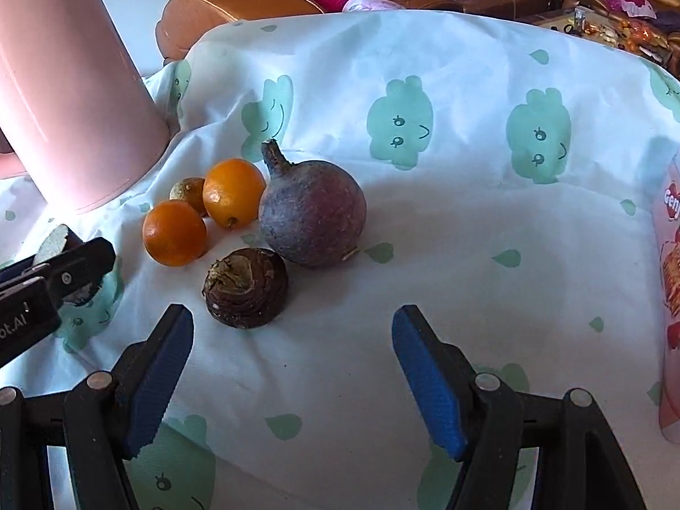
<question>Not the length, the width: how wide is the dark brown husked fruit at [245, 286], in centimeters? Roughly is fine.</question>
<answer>approx. 4 cm</answer>
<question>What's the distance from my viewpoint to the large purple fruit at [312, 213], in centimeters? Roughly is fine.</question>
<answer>approx. 14 cm</answer>
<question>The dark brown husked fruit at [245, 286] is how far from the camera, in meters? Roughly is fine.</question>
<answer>approx. 0.14 m</answer>
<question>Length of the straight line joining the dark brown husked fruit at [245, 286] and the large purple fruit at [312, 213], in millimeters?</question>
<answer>approx. 41 mm</answer>
